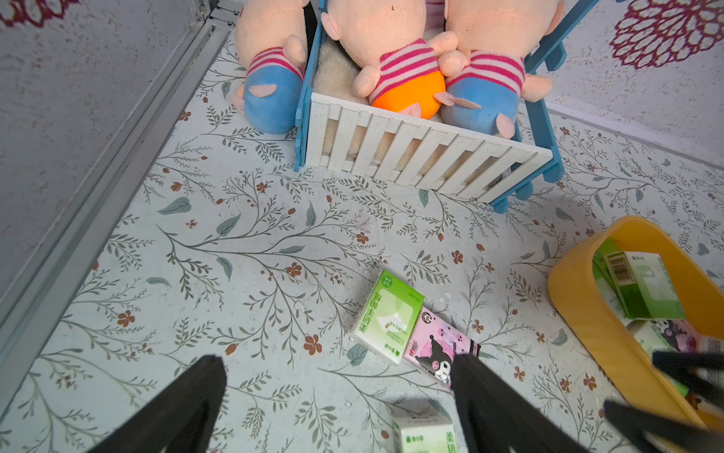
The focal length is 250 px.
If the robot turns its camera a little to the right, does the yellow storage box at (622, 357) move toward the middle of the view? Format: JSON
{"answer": "yes"}
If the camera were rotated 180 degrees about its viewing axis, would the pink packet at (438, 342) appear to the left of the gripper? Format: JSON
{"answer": "yes"}
